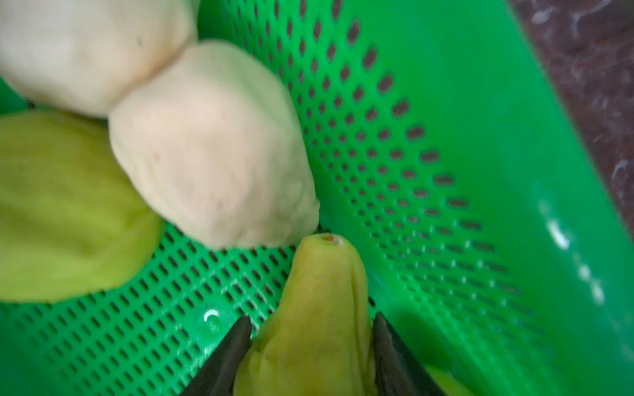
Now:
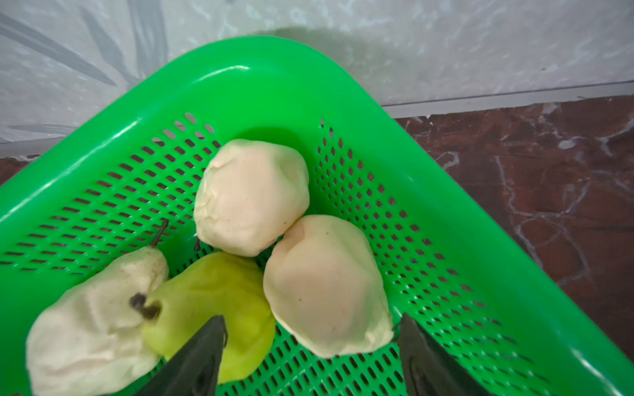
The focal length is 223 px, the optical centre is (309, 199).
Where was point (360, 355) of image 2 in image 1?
[281, 253]
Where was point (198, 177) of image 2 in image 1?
out of view
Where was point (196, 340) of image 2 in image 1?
on the gripper
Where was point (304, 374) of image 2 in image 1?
[215, 279]
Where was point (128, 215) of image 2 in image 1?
out of view
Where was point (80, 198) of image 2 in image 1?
out of view
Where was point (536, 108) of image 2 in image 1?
out of view
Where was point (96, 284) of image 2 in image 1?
out of view
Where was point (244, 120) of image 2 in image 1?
out of view
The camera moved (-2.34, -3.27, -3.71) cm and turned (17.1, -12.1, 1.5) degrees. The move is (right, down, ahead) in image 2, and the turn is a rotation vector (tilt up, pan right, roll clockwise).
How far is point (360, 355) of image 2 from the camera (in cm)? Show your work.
Same point in image 1: (281, 253)
Lens distortion: small, but non-square pixels can throw off triangulation
Depth ≈ 15.7 cm
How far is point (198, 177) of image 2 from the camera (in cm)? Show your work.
Same point in image 1: out of view, so can't triangulate
Depth ≈ 15.9 cm
